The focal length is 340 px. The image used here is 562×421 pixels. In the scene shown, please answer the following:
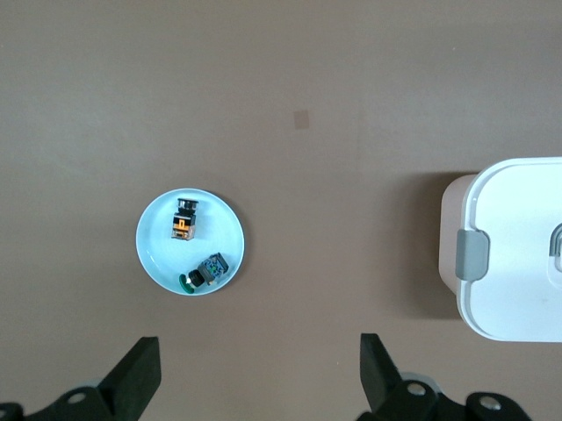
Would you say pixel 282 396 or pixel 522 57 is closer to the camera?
pixel 522 57

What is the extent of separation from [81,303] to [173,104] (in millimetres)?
397

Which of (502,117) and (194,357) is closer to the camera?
(502,117)

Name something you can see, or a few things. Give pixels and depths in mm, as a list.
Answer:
- orange switch (183, 219): 548 mm

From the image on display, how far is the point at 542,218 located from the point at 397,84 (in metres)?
0.285

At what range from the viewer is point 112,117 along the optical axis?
0.570 metres

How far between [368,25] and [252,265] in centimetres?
43.6

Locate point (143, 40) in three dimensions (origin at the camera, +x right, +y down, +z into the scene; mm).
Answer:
(-229, -284, 552)

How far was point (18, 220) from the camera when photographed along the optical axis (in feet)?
1.969

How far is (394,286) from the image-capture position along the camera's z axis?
590 millimetres

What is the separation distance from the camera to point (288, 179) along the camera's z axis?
1.879 ft

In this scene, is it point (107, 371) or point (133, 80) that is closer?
point (133, 80)

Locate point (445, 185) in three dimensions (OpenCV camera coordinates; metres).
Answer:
(0.269, -0.048, 0.564)

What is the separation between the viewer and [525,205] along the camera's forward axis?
1.383ft

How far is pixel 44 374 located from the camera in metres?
0.638

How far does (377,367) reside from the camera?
121 mm

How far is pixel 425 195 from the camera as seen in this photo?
567mm

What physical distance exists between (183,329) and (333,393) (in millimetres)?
299
